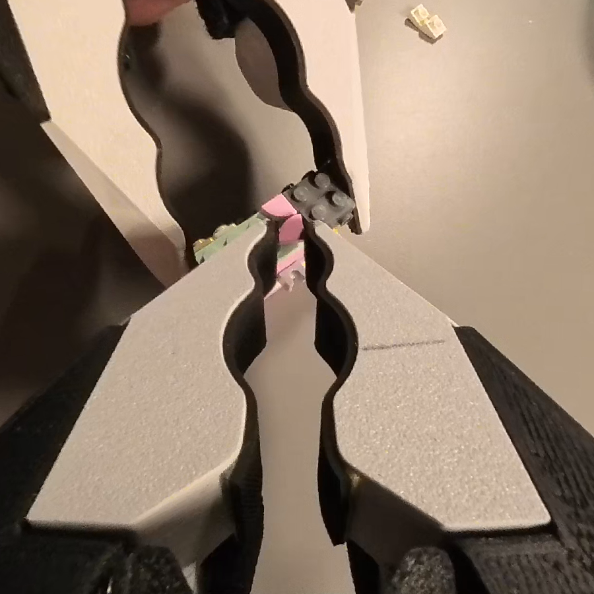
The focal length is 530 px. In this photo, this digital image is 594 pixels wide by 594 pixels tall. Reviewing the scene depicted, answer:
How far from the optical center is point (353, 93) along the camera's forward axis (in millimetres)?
150

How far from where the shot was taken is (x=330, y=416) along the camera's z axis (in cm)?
8.0

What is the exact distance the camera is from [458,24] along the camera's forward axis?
0.236 meters

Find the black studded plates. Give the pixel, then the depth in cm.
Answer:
(323, 200), 15.7 cm

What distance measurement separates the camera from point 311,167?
20.2cm

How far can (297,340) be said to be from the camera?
0.180 metres

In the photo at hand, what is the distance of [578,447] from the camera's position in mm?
75

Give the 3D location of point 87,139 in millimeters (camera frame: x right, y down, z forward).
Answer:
(-51, -39, 128)

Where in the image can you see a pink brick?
(290, 231)

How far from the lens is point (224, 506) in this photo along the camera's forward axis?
0.072 metres

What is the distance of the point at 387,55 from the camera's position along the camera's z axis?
8.84 inches

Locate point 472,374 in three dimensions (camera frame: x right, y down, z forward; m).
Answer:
(0.028, 0.012, 0.087)
